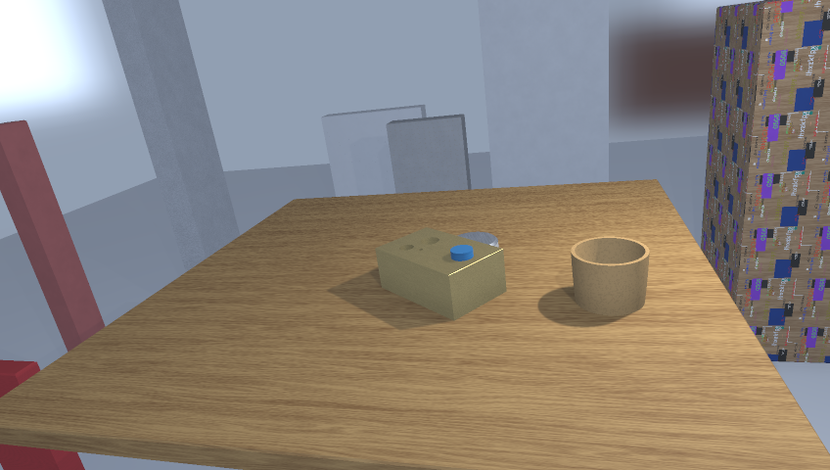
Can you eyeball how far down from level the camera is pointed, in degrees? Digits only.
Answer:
20
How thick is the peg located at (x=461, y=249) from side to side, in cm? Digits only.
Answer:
3.3
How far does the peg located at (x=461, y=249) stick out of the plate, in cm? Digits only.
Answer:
1.2
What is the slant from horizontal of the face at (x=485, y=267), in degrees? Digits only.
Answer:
90
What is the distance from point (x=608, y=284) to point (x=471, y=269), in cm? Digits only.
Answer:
17.9
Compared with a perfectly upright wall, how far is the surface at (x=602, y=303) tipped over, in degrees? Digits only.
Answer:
4
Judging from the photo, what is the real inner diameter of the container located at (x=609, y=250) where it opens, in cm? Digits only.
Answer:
8.8
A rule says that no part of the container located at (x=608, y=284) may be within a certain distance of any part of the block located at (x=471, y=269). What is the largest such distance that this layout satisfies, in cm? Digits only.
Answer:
9.6
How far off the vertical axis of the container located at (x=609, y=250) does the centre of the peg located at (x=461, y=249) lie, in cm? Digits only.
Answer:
19.9
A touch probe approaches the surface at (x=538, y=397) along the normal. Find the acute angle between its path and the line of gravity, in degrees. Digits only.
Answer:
0
